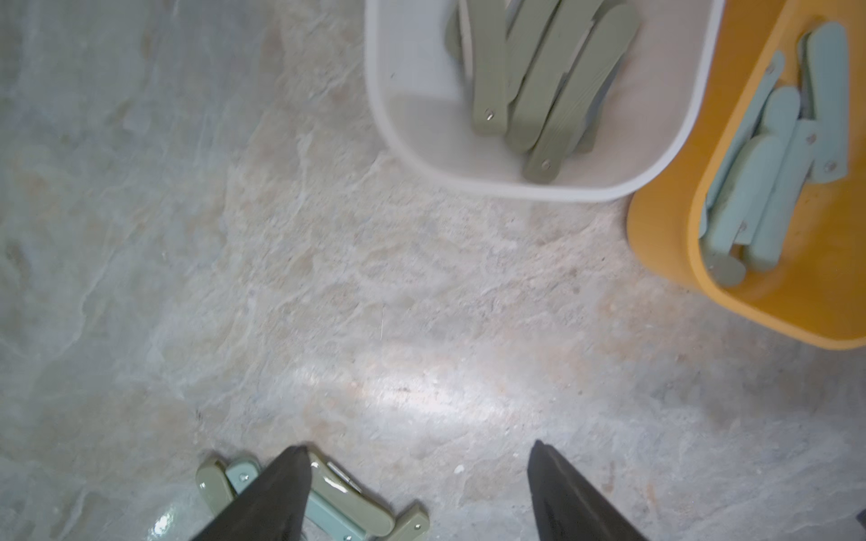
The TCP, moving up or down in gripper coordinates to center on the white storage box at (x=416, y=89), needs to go 10.4 cm up.
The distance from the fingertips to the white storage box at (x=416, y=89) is 19.2 cm.
